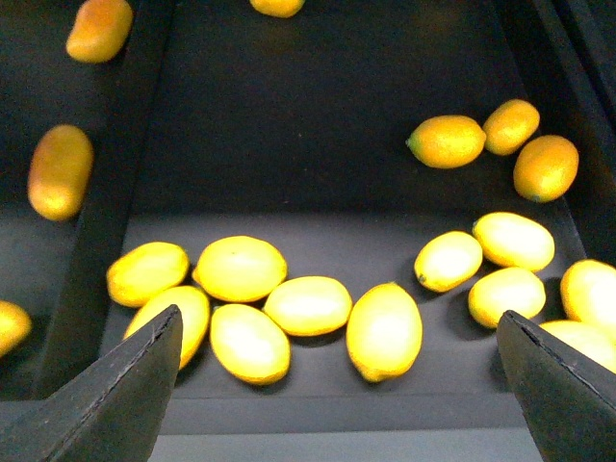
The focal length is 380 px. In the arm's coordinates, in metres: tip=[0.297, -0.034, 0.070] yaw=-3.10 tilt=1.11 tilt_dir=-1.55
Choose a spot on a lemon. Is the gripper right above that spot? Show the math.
Lemon: at (384, 330)
Spot straight below the gripper: (302, 429)
Gap right in the picture ≈ 0.069 m
Gap up in the picture ≈ 0.080 m
Picture right, in the arm's axes = (cos(yaw), sin(yaw)) = (cos(-3.10), sin(-3.10)) = (-0.999, -0.042)
Picture up, in the arm's axes = (-sin(yaw), cos(yaw)) = (0.042, -0.999)
Move = gap right * picture right + gap up * picture up = 0.069 * (-0.999, -0.042) + 0.080 * (0.042, -0.999) = (-0.066, -0.083) m
Goal = tip + move = (0.297, -0.034) + (-0.066, -0.083) = (0.231, -0.117) m
Length of the move = sqrt((-0.066)^2 + (-0.083)^2) = 0.106 m
Lined up (within 0.02 m)? 0.106 >= 0.02, so no
